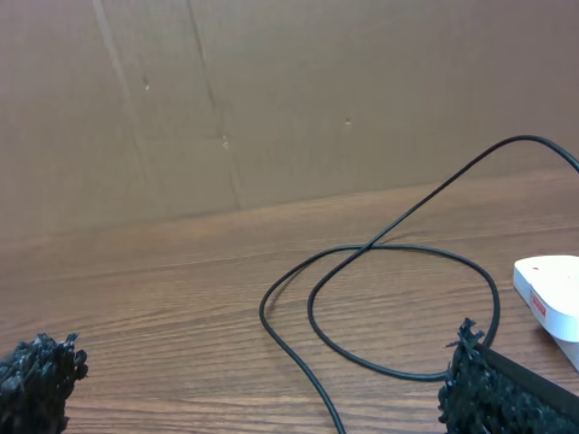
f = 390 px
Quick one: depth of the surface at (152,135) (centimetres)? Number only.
61.9

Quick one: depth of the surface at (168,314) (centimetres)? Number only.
43.0

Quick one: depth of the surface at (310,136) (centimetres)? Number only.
59.5

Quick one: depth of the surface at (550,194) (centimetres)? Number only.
50.7

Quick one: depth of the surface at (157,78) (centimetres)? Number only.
58.1

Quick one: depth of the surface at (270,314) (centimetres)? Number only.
40.0

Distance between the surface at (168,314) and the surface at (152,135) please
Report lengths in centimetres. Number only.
31.8

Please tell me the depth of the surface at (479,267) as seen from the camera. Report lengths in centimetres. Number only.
40.1

